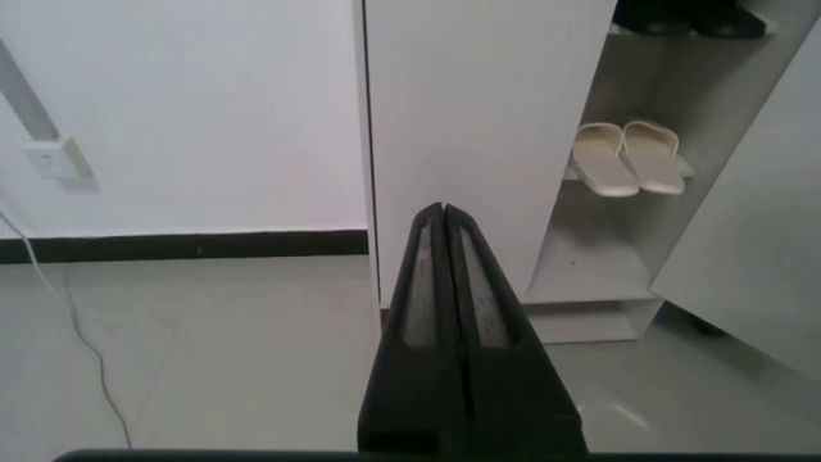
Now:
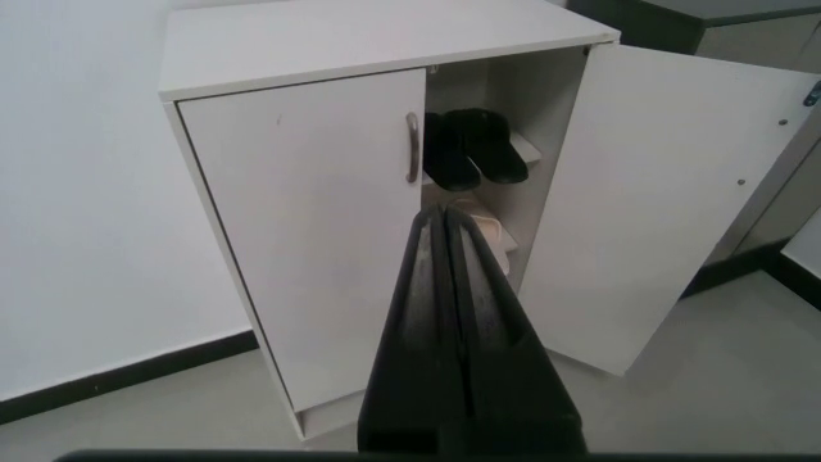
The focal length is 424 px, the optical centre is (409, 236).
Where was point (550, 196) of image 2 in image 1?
[784, 69]
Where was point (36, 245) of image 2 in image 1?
[174, 69]
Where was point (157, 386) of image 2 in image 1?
[250, 266]
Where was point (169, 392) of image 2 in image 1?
[260, 273]
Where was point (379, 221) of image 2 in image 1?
[550, 33]
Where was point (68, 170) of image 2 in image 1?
out of view
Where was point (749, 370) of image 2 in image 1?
out of view
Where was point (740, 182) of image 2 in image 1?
out of view
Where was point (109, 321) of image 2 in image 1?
[221, 179]
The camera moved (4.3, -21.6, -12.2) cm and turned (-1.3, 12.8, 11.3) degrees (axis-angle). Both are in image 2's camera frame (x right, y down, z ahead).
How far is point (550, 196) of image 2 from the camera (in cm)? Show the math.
Same point in image 1: (784, 69)
Lens distortion: small
Without the rotation = (784, 69) rotated by (1.3, -12.8, -11.3) degrees = (611, 29)
Parallax in y = 29 - 196 = -167 px
Pixels from centre = 29 - 236 = -207 px
Depth = (focal length × move down - pixels from centre × move ahead) / parallax = (424 × (-21.6) - (-207) × (-12.2)) / (-167) = (-9158.4 - 2525.4) / (-167) = -11683.8 / (-167) = 70.0 cm
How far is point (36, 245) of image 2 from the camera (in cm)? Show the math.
Same point in image 1: (174, 69)
Lens distortion: small
Without the rotation = (174, 69) rotated by (1.3, -12.8, -11.3) degrees = (-10, 95)
Parallax in y = 95 - 245 = -150 px
Pixels from centre = 95 - 236 = -141 px
Depth = (focal length × move down - pixels from centre × move ahead) / parallax = (424 × (-21.6) - (-141) × (-12.2)) / (-150) = (-9158.4 - 1720.2) / (-150) = -10878.6 / (-150) = 72.5 cm
